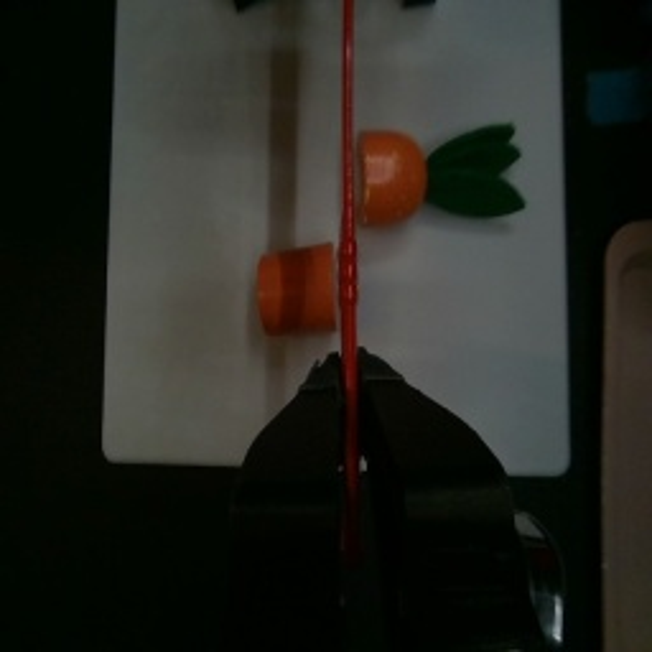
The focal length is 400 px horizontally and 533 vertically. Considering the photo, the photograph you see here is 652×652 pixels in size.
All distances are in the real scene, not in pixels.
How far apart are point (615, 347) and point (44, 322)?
32.2 cm

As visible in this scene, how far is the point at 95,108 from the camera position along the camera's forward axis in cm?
24.2

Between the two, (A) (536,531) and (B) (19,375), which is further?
(B) (19,375)

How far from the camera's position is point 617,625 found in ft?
0.672

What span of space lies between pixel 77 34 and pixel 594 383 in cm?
34.2

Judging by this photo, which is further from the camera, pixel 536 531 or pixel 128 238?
pixel 128 238

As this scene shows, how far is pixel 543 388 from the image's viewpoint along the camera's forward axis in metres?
0.215

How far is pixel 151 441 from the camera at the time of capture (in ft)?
0.733

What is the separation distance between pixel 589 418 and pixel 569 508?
0.037 meters

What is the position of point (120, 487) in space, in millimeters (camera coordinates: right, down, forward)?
(-116, 69, 222)

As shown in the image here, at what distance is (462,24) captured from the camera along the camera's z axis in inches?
9.15

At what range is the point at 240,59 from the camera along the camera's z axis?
0.238 m

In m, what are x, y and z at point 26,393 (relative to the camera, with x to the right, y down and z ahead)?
(-0.176, 0.030, 0.230)

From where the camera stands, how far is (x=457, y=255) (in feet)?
0.729

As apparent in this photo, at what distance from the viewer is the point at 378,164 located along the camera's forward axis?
0.627 feet

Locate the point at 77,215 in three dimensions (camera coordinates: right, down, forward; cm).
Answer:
(-15.0, -4.9, 23.7)

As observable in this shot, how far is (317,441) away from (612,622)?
21.3cm

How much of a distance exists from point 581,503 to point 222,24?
0.948ft

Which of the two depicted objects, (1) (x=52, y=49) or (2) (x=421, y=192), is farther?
(1) (x=52, y=49)

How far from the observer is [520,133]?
226 millimetres

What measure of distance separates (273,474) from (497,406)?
0.173 meters
